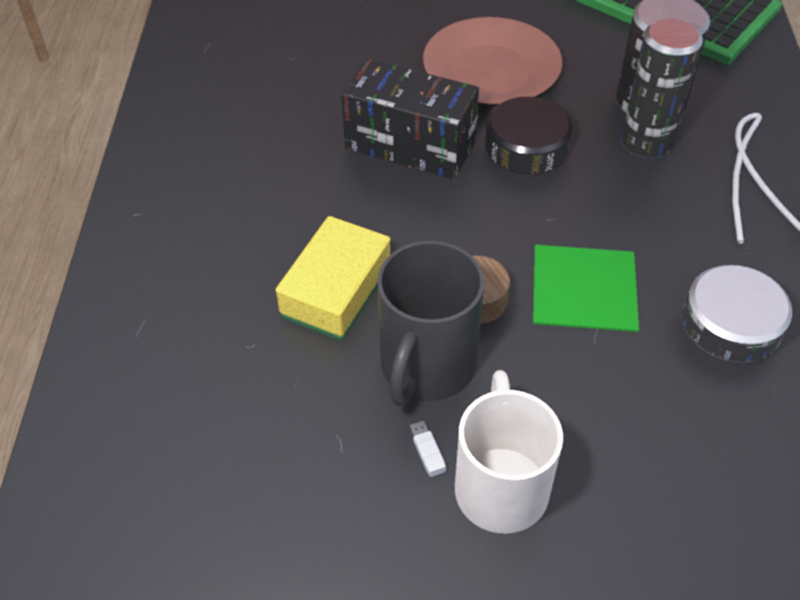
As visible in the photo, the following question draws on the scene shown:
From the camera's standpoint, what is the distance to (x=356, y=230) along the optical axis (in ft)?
2.853

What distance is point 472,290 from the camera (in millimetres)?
780

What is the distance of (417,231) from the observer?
3.025 ft

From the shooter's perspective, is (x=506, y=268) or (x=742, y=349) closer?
(x=742, y=349)

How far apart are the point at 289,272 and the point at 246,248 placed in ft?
0.292

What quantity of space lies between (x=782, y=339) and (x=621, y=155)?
0.836 ft

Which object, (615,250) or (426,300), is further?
(615,250)

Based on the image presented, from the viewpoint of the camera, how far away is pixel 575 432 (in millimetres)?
783

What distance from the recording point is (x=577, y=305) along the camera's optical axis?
86.1 centimetres

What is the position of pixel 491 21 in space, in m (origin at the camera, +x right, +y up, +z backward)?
(0.103, 0.315, -1.100)

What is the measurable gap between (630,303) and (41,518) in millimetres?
518

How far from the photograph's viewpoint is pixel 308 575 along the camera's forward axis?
0.709 meters

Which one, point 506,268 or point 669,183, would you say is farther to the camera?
point 669,183

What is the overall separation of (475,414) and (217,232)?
1.129 ft

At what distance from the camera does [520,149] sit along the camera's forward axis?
94.4 cm

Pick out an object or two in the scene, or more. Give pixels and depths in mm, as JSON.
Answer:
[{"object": "mug", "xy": [506, 449], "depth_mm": 769}, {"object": "box", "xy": [410, 117], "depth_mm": 925}]

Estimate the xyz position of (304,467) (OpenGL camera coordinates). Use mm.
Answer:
(-75, -132, -765)

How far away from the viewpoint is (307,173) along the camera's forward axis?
972 mm
